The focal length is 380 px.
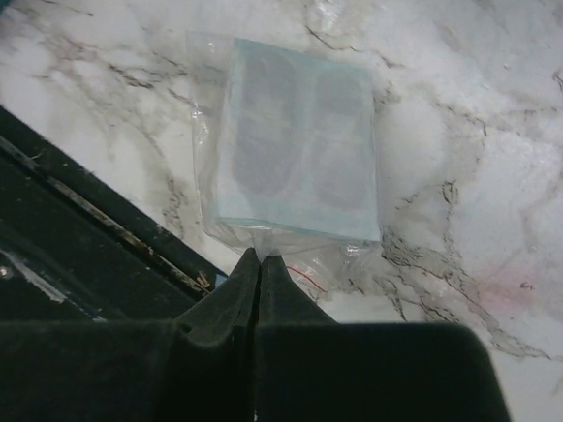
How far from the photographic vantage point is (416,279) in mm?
222

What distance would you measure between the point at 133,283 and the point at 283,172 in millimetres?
162

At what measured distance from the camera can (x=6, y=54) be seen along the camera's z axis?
9.28 inches

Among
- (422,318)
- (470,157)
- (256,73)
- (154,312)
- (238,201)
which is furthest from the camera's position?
(154,312)

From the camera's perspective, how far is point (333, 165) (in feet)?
0.554

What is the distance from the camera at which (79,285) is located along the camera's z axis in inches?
10.67

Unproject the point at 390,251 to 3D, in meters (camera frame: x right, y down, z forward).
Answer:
(0.063, 0.023, 0.221)

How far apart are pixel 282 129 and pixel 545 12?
0.449 ft

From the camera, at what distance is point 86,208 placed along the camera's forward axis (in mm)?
259

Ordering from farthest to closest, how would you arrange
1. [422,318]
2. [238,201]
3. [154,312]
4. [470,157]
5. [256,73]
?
[154,312] > [422,318] > [470,157] > [256,73] > [238,201]

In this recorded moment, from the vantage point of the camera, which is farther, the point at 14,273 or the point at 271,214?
the point at 14,273

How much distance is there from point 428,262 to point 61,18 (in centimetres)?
26.0

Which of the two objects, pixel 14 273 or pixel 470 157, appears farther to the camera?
pixel 14 273

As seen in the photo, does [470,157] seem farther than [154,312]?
No

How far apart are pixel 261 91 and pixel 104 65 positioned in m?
0.114

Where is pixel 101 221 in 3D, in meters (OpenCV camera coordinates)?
(-0.123, 0.007, 0.259)

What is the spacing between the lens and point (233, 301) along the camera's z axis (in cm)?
9.1

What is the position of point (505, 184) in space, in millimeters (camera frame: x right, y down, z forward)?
(118, -14, 199)

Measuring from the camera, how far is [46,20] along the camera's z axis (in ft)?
0.738

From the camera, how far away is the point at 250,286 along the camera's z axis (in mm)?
102

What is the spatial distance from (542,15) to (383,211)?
0.393 ft

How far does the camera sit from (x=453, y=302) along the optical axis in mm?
221
